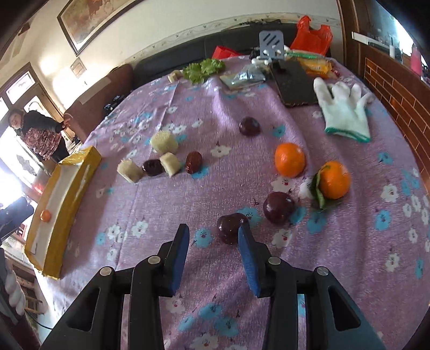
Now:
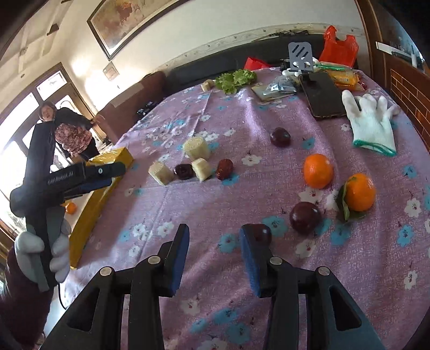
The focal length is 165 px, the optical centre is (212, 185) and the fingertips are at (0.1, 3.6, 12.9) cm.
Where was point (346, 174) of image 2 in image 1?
[318, 161]
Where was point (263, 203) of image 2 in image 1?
[234, 195]
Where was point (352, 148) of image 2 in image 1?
[324, 135]
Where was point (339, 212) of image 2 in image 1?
[314, 200]
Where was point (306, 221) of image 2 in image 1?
[280, 211]
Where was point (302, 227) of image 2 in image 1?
[277, 217]
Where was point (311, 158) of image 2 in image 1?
[282, 147]
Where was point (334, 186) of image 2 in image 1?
[307, 174]
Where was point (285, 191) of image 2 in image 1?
[256, 181]
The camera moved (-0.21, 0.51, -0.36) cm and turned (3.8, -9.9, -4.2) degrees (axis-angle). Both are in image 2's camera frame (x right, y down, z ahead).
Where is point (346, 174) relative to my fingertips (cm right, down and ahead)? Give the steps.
Match in image 1: (318, 161)
Lens distortion: too large to triangulate
Estimated depth ~ 13.9 cm
Right of the camera ~ 14.9 cm
Down from the camera ~ -1.3 cm
Offset = (right, down, depth) - fingertips = (14.9, -1.3, 13.9) - (0.1, 3.6, 12.9) = (14.8, -4.9, 1.0) cm
Would the fingertips close on that exact spot? no
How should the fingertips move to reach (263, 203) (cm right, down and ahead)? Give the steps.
Match in image 1: (234, 195)
Lens distortion: small
With the camera's turn undone = (234, 195) rotated by (-3.8, 9.9, 4.2) degrees = (263, 209)
Shift in y = 209 - 203 = 6 px, too small to triangulate
Estimated depth ~ 17.1 cm
Right of the camera = (x - centre x) * depth / focal length = (263 - 212) * 17.1 / 165 = 5.3 cm
Down from the camera = (y - centre y) * depth / focal length = (203 - 185) * 17.1 / 165 = 1.9 cm
Offset = (right, down, depth) - fingertips = (5.3, 1.9, 17.1) - (0.1, 3.6, 12.9) = (5.2, -1.7, 4.2) cm
Would the fingertips close on that exact spot? no
